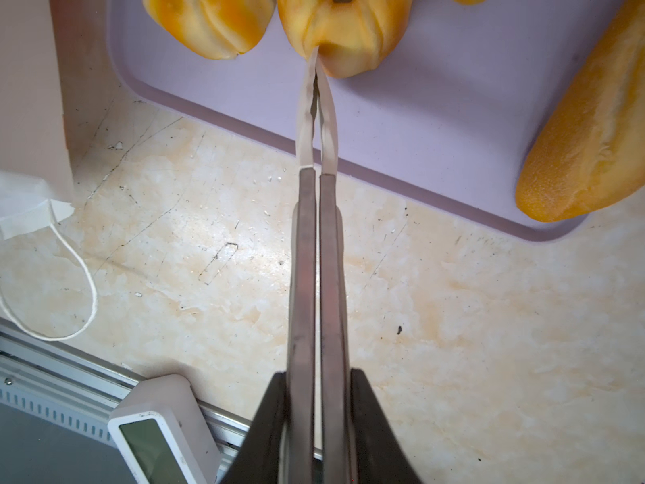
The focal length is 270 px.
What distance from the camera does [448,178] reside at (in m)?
0.216

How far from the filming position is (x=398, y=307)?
261 mm

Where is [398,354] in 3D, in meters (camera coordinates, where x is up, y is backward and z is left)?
(-0.106, -0.279, -0.076)

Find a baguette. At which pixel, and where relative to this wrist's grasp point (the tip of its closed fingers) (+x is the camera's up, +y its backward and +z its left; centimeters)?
(608,121), offset (11.2, -6.2, -16.5)

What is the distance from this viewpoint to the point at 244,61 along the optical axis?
200 millimetres

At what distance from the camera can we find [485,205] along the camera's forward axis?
8.69 inches

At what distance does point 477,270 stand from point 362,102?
0.538 ft

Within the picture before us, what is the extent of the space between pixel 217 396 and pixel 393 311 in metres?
0.229

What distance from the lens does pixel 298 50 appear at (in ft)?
0.553

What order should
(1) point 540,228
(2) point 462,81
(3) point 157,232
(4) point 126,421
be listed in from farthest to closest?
(4) point 126,421 → (3) point 157,232 → (1) point 540,228 → (2) point 462,81

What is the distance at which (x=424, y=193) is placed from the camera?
0.713 ft

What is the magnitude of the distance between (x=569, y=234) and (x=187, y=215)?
0.316 m

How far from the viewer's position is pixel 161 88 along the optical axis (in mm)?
212

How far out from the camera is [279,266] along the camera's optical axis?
0.258 m

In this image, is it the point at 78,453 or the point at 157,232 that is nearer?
the point at 157,232

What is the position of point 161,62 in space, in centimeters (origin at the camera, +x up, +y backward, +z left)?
(13.1, -20.5, 12.6)

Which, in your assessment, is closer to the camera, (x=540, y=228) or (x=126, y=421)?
(x=540, y=228)

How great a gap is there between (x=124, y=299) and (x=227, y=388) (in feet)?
0.485
